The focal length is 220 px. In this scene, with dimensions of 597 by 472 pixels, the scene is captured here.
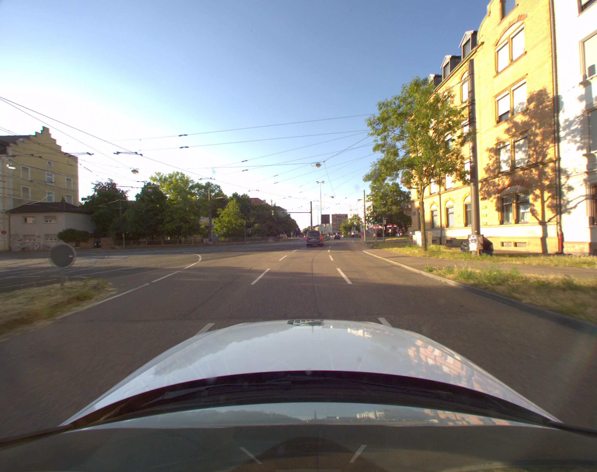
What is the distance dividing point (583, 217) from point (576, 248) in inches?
61.8

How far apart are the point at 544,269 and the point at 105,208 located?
2200 inches

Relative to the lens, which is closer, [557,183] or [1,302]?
[1,302]

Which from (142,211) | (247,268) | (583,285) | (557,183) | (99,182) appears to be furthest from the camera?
(99,182)

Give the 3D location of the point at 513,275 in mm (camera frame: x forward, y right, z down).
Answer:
(6644, 6259, 1187)

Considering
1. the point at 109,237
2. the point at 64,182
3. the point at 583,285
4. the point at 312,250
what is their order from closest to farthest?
the point at 583,285, the point at 312,250, the point at 109,237, the point at 64,182

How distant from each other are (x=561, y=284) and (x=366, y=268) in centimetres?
541

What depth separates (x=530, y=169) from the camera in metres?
13.5

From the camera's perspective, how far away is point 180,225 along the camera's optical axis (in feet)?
138

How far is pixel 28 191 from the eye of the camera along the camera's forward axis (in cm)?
3995

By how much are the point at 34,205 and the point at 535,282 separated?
2473 inches

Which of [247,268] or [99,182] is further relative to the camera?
[99,182]

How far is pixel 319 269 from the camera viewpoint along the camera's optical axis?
369 inches

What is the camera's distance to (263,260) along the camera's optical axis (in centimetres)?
1259

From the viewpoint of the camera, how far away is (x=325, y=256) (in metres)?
14.4

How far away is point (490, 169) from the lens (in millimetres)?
16195

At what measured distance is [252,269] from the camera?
379 inches

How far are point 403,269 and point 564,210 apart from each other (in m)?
10.7

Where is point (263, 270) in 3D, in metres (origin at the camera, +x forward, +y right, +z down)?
(9.32, -1.64, 1.48)

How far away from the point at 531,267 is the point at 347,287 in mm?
6991

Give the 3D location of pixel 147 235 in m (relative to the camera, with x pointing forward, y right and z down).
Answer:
(40.74, -28.25, 0.11)

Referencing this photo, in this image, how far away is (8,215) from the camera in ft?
122

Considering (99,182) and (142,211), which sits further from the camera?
(99,182)
